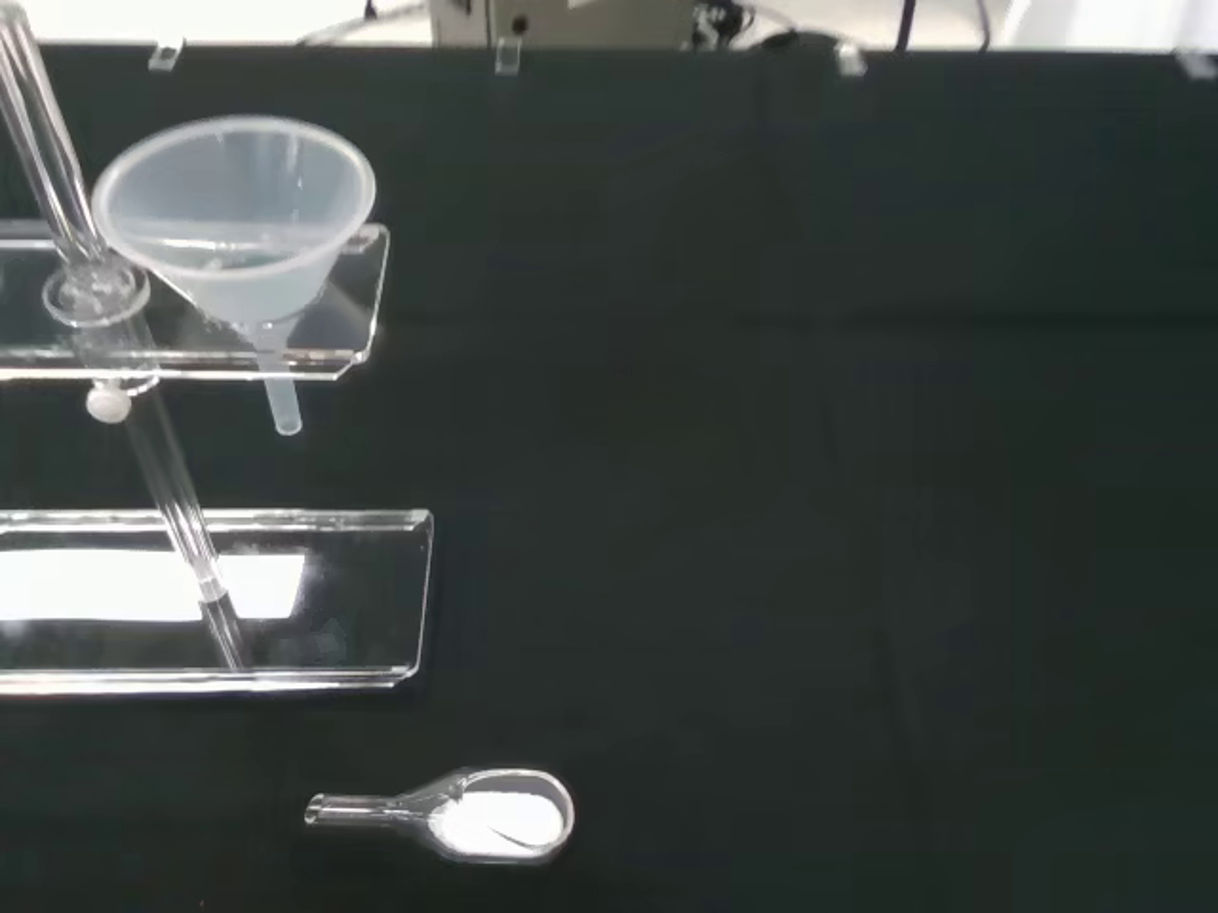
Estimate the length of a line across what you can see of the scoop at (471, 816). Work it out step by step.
Physical size ~ 10.9 cm
Opposite edges: (305, 816), (575, 816)
Size in the image = 575 - 305 = 270 px
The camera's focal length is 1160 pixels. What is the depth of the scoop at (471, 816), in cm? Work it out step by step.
Depth = focal length * physical size / size in the image = 1160 * 10.9 / 270 = 46.8 cm
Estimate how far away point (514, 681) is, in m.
0.520
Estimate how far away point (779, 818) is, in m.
0.481
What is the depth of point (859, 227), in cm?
76.5
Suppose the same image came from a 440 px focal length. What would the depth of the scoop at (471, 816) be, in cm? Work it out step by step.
Depth = focal length * physical size / size in the image = 440 * 10.9 / 270 = 17.8 cm
